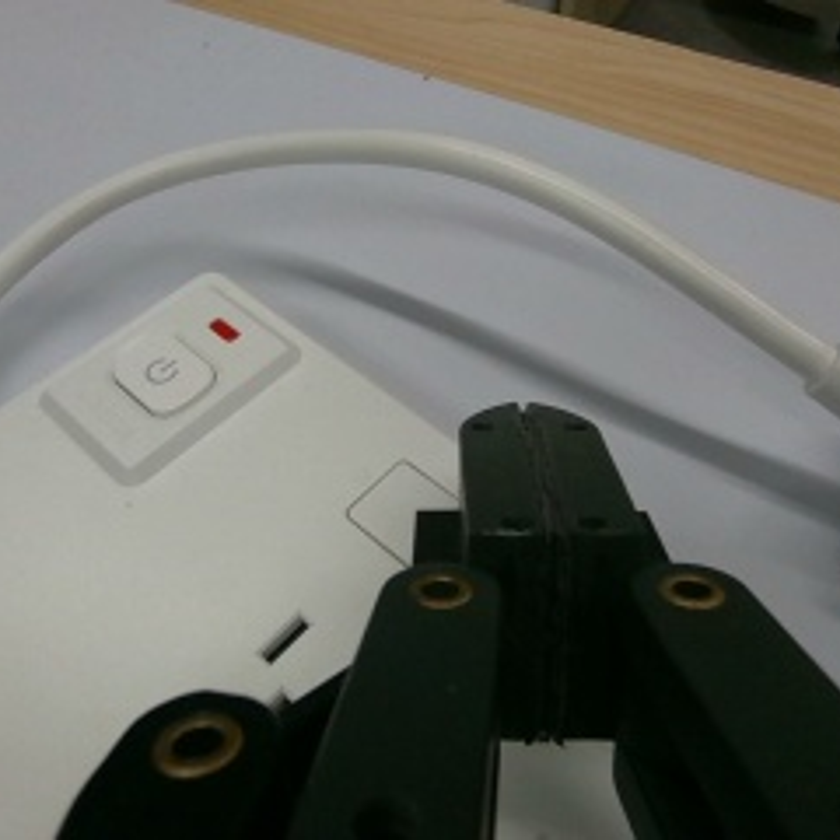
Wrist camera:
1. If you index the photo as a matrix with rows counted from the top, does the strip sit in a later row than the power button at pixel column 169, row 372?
Yes.
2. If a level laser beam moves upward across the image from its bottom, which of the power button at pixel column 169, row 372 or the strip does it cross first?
The strip.
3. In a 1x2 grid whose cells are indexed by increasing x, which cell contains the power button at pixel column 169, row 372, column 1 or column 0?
Column 0.
